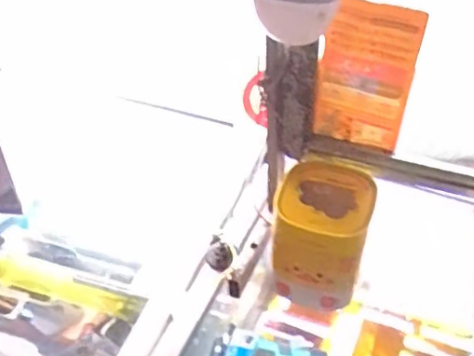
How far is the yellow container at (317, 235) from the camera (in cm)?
66.4
